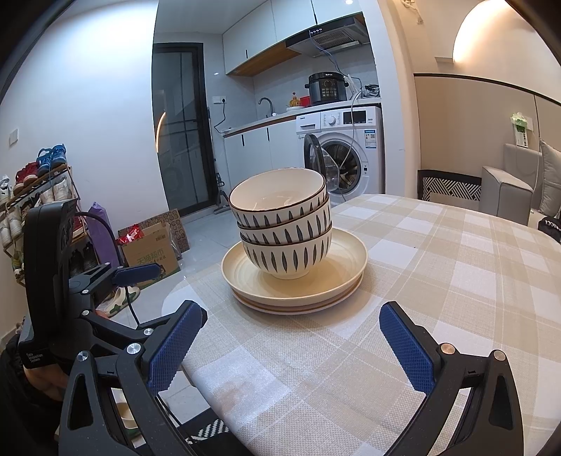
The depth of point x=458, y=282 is 22.9 centimetres.
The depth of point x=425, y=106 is 114.3 centimetres.
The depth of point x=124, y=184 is 127.2 centimetres.
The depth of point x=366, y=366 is 15.8 centimetres.
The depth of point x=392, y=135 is 101.7 centimetres.
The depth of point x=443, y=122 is 110.0 centimetres.
